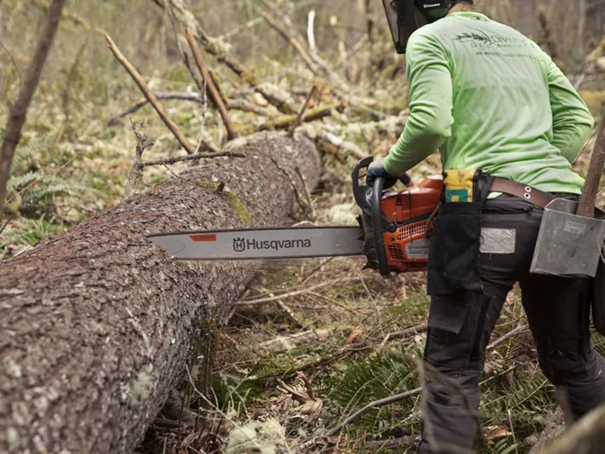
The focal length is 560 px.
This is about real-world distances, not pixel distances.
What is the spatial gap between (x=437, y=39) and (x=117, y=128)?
595cm

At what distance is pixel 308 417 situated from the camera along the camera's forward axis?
2.38 metres

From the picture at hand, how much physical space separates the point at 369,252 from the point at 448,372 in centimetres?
53

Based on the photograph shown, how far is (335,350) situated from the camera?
9.46 ft

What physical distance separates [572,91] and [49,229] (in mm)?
3427

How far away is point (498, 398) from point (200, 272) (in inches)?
55.7

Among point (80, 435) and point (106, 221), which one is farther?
point (106, 221)

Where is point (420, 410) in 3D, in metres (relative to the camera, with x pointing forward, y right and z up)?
(2.29, 0.48, -0.75)

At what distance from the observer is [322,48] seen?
14031mm

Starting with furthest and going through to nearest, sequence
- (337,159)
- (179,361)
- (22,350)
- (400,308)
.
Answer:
(337,159) > (400,308) > (179,361) > (22,350)

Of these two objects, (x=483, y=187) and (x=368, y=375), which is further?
(x=368, y=375)

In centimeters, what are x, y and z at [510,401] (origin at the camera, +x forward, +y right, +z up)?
(239, 89, -74)

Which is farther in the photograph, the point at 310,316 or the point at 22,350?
the point at 310,316

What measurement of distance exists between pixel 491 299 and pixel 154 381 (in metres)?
1.20

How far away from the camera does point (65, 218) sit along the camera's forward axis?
14.2 feet

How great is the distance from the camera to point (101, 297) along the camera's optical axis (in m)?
1.86

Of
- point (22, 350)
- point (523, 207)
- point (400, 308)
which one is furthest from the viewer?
point (400, 308)

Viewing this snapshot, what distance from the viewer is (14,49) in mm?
9602

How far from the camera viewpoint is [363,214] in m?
2.19

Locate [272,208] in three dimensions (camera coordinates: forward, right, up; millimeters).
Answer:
(4004, -214, 129)

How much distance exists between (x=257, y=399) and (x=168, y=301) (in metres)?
0.67

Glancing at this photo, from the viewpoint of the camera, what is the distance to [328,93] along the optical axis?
6.49 meters

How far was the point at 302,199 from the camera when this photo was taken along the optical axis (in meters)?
4.72
